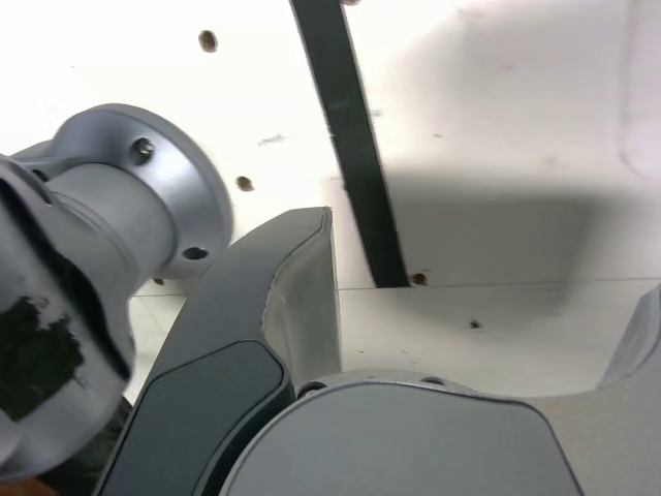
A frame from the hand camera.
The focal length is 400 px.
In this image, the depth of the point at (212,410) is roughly 0.064 m.
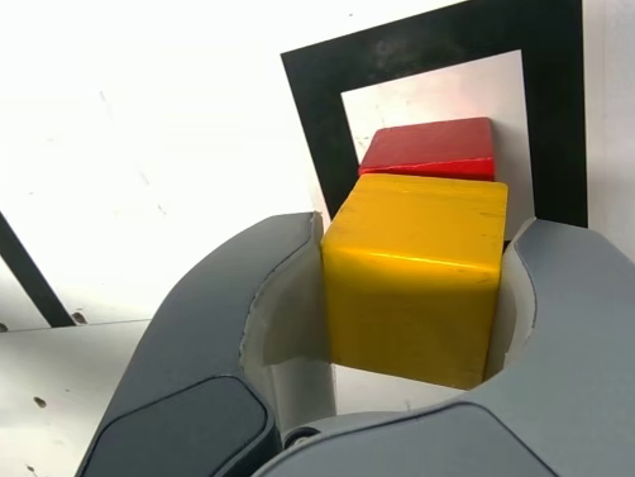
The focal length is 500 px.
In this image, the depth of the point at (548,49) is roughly 0.159 m.
